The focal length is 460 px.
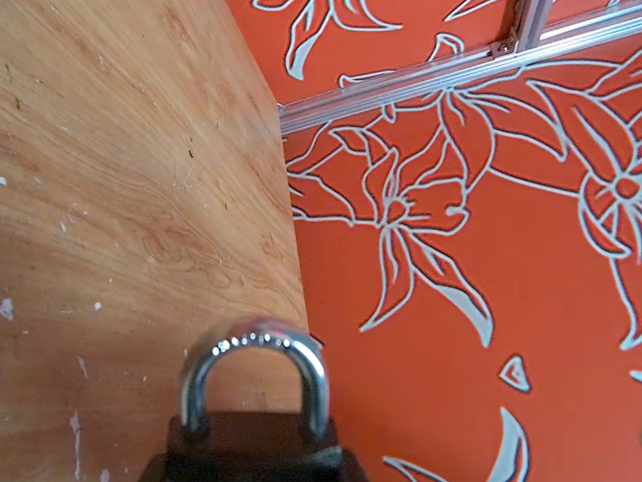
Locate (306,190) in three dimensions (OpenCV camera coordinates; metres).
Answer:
(-0.030, -0.083, 0.787)

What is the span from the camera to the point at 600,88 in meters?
0.74

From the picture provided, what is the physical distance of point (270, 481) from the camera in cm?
8.2

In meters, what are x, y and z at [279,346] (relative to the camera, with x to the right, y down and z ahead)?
(-0.008, 0.017, 0.082)

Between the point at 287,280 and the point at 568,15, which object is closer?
the point at 287,280

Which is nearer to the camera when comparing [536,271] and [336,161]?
[536,271]

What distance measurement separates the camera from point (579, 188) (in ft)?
2.32

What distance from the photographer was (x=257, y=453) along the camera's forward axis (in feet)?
0.27

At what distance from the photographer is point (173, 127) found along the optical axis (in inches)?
12.29

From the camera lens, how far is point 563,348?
0.66 m

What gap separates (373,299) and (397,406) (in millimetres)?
142

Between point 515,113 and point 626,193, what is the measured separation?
0.18 m

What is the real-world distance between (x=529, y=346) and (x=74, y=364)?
0.62 meters

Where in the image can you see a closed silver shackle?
(254,359)

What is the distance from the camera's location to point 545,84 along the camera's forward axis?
75.5 cm

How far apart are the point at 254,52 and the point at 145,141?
1.463ft

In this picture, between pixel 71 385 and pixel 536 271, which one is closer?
pixel 71 385

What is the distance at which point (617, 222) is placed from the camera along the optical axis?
687 mm
